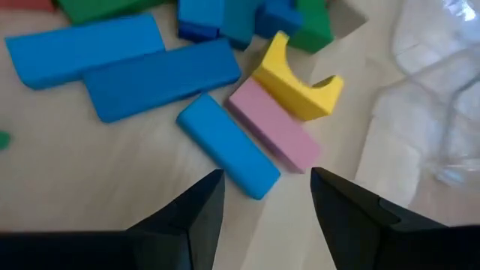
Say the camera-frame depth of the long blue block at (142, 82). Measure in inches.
Close to 5.7 inches.

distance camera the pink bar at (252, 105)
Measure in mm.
Approximately 164 millimetres.

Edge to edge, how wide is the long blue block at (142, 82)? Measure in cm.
Something like 3.1 centimetres.

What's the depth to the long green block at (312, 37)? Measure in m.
About 0.179 metres from the camera.

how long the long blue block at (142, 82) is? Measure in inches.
Around 3.5 inches, longest side.

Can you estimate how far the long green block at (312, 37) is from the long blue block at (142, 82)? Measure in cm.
Roughly 12.3 centimetres.

